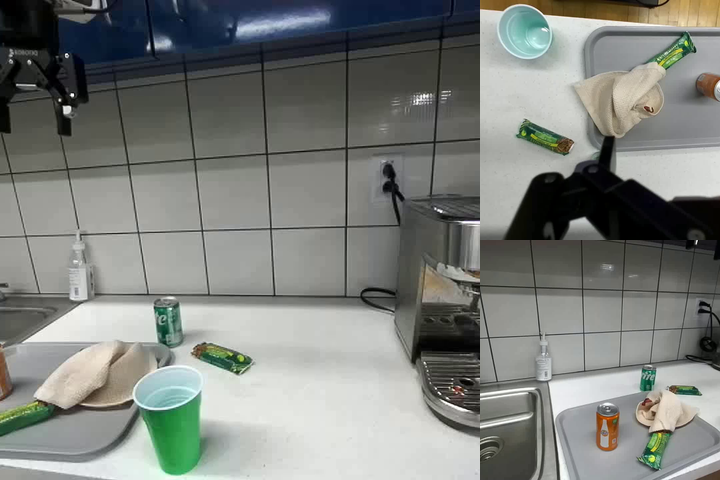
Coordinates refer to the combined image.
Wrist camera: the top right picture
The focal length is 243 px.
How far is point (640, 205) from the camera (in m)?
0.083
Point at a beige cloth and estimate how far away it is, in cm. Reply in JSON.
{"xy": [626, 96], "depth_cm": 52.1}
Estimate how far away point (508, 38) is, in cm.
45.7
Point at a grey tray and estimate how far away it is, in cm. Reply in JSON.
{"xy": [699, 129], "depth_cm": 65.5}
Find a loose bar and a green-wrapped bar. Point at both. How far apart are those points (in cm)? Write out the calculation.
Loose bar: pixel (542, 136), depth ≈ 58.2 cm
Green-wrapped bar: pixel (673, 54), depth ≈ 56.8 cm
Gap across the image ≈ 36.6 cm
Depth gap = 58.2 - 56.8 = 1.4 cm
Straight-line distance = √(gap across the image² + depth gap²) = √(36.6² + 1.4²) = 36.6 cm
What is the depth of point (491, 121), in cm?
58.2
